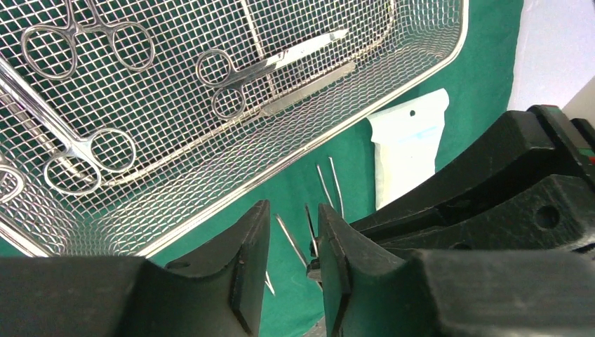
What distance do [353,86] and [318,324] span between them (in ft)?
1.081

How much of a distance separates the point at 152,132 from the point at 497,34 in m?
0.463

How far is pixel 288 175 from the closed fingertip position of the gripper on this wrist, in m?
0.151

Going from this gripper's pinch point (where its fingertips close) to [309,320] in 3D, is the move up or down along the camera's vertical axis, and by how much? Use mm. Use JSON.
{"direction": "down", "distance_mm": 186}

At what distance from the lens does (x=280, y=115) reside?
263 mm

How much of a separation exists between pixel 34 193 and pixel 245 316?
16.8 centimetres

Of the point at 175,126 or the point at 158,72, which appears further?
the point at 175,126

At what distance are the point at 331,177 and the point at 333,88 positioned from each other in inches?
3.89

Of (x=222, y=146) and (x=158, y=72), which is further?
(x=222, y=146)

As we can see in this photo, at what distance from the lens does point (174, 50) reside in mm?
201

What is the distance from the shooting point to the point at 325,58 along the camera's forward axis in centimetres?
27.0

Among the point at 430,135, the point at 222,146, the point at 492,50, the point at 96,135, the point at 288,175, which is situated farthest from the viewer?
the point at 492,50

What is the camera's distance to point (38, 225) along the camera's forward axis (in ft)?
0.506

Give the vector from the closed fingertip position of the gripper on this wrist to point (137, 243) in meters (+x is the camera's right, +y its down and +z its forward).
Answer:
(-0.093, 0.025, 0.029)

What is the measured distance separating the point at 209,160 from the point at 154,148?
4.0cm

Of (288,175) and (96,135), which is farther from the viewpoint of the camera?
(288,175)

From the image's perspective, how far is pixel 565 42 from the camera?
1.400ft

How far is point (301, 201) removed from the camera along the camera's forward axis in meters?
0.322

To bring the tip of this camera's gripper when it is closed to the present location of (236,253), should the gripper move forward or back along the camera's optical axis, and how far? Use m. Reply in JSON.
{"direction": "back", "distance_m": 0.068}

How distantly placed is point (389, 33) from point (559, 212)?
0.852 ft

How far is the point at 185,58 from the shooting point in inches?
8.14

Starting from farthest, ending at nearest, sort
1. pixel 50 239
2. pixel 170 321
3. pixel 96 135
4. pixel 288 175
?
1. pixel 288 175
2. pixel 96 135
3. pixel 50 239
4. pixel 170 321

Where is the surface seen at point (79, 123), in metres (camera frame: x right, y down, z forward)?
(-0.135, -0.029, 0.186)

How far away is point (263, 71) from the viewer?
0.239 m

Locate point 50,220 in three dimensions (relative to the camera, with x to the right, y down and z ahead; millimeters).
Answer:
(-139, 28, 169)

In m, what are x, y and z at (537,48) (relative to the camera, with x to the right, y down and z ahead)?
(0.366, -0.186, 0.456)

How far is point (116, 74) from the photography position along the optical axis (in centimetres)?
18.7
